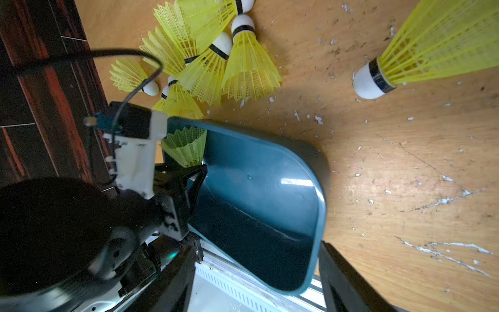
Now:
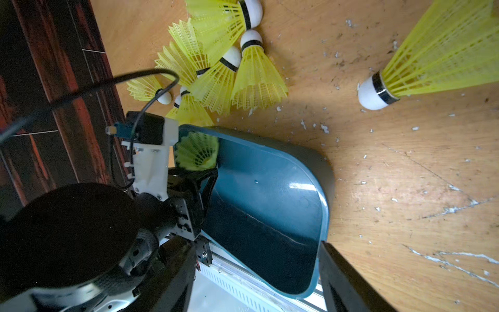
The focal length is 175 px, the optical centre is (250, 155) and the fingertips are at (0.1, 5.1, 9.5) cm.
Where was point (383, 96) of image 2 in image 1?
[379, 84]
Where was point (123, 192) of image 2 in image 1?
[100, 188]
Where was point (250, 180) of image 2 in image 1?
[242, 175]
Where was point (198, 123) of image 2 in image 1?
[188, 115]
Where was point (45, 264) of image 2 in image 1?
[1, 269]
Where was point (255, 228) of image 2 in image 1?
[248, 225]
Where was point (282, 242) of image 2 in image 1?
[276, 239]
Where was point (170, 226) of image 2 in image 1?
[156, 225]
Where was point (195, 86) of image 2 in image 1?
[183, 74]
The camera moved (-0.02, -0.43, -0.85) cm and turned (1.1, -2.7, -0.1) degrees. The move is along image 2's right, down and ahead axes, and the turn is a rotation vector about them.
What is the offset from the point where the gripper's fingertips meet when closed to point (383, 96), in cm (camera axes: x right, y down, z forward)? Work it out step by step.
Match in image 1: (379, 84)
Lens distortion: small
Without the rotation = (379, 84) rotated by (-1.1, 2.7, 0.1) degrees = (391, 86)
Shift in y = 86 - 96 = -10 px
Pixels from centre = 86 - 155 = -69 px
Depth = (focal length · move down - pixels from centre · move ahead) / shift = (175 · (-0.43) - (-69) · (-0.85)) / (-10) = (-75.25 - 58.65) / (-10) = -133.9 / (-10) = 13.4 cm
Right of the camera ≈ 10.2 cm
Down from the camera ≈ -4.2 cm
Offset = (right, down, depth) - fingertips = (10.2, -4.2, 13.4) - (0.1, 5.1, 9.5) = (10.1, -9.3, 3.9) cm
Is that point where the fingertips would close? no
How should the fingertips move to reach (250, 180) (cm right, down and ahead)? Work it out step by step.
Match in image 1: (242, 175)
Lens distortion: small
Without the rotation = (242, 175) rotated by (-1.1, 2.7, 0.1) degrees = (250, 178)
Shift in y = 178 - 180 = -2 px, too small to triangulate
Depth by eye ≈ 27.2 cm
Right of the camera ≈ 0.0 cm
Down from the camera ≈ 3.6 cm
Offset = (right, down, depth) - fingertips = (0.0, 3.6, 27.2) - (0.1, 5.1, 9.5) = (-0.1, -1.5, 17.7) cm
Is that point where the fingertips would close? no
